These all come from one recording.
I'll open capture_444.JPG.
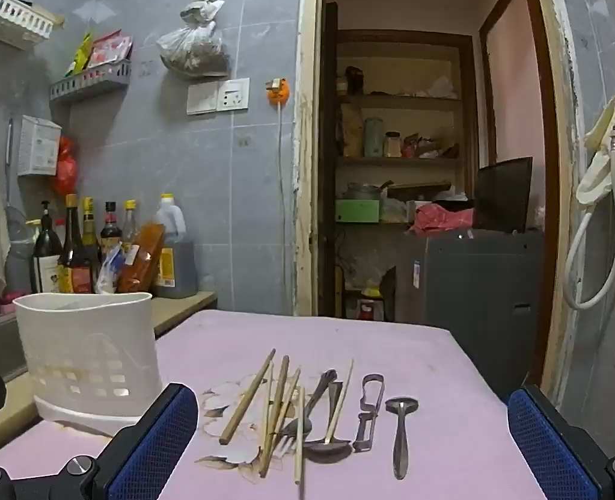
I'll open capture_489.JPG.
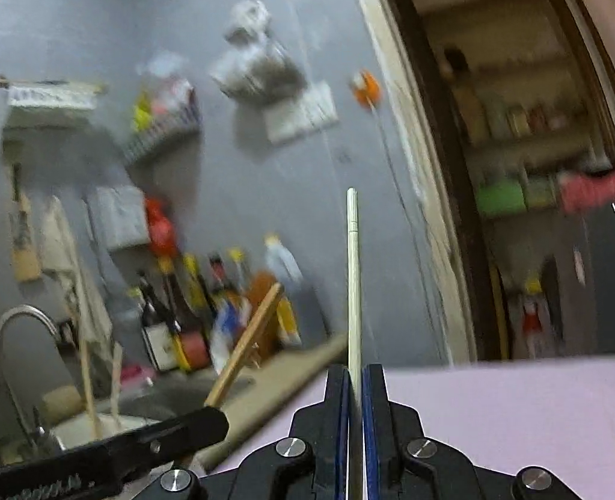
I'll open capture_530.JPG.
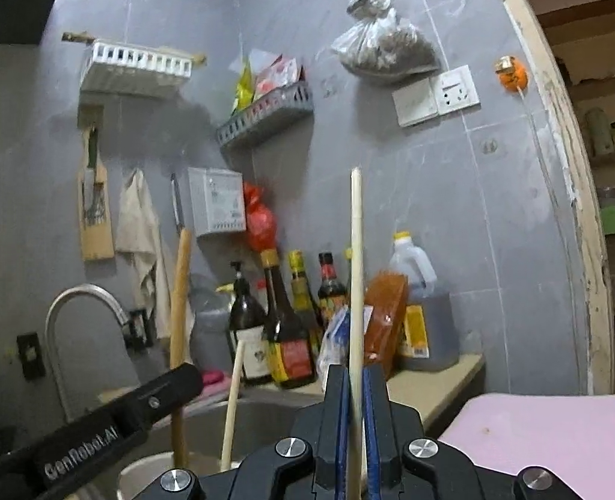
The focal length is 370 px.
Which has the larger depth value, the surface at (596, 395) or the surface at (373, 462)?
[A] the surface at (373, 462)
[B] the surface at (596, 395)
B
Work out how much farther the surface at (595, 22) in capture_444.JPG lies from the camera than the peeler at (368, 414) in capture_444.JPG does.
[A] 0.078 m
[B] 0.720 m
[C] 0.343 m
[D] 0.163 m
C
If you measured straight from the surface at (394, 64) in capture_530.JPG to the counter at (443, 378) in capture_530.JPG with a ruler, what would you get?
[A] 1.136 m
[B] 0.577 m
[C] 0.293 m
B
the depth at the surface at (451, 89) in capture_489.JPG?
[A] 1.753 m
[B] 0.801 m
A
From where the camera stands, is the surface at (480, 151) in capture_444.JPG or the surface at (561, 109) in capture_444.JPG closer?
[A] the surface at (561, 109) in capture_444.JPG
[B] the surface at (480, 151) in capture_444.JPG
A
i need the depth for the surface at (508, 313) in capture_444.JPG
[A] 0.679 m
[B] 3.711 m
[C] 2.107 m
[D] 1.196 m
D
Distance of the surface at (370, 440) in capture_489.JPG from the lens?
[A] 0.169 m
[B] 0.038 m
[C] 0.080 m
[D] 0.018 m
C
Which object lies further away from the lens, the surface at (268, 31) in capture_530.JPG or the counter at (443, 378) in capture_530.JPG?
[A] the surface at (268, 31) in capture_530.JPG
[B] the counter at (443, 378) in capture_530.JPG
A
